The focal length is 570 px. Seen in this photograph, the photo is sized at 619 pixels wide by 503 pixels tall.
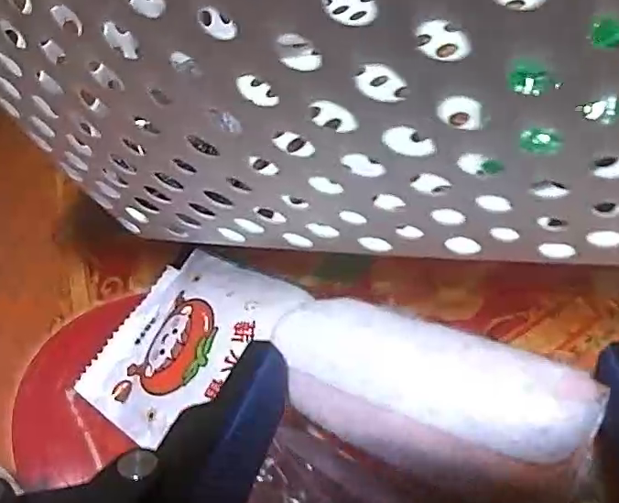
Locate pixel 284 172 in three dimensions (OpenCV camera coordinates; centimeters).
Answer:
(-0.6, -1.8, 12.7)

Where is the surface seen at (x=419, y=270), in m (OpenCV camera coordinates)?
(0.033, 0.006, 0.170)

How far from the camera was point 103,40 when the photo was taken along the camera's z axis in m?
0.103

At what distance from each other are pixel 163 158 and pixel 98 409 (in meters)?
0.105

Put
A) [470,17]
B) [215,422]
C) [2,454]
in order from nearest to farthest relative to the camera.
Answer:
[470,17] < [215,422] < [2,454]

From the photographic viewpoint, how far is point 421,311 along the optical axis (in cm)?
16.2

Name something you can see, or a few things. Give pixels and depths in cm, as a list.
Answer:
- white basket (494, 13): 6.9 cm
- wrapped pink roll (447, 398): 11.4 cm

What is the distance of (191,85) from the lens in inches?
4.21

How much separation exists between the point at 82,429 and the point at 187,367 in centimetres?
5.2

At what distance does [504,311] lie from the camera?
15.2 centimetres

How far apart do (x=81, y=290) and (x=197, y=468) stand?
168 mm

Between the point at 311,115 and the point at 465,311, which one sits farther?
the point at 465,311

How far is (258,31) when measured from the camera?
8.7 cm

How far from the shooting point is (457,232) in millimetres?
133

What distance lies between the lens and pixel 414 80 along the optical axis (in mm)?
86

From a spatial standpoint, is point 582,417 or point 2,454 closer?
point 582,417

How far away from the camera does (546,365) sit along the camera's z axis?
109mm

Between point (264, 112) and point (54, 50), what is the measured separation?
5.3 centimetres
